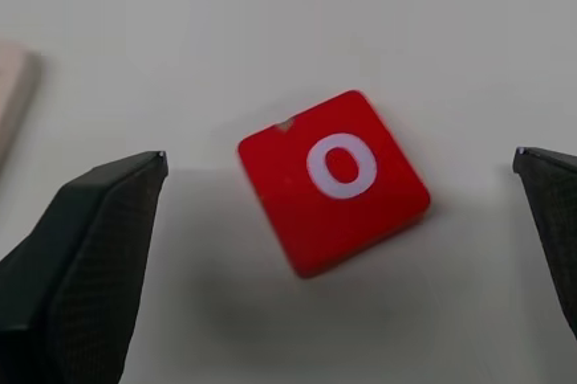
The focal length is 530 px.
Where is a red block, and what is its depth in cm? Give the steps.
Location: (338, 188)
Edges: (302, 113), (368, 245)
Size in the image = √((368 - 302)² + (245 - 113)²) = 148 px
True size ≈ 3.1 cm
Depth = focal length · true size / size in the image = 530 · 3.1 / 148 = 11.1 cm
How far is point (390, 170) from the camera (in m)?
0.11
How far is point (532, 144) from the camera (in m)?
0.12
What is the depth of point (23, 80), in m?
0.13
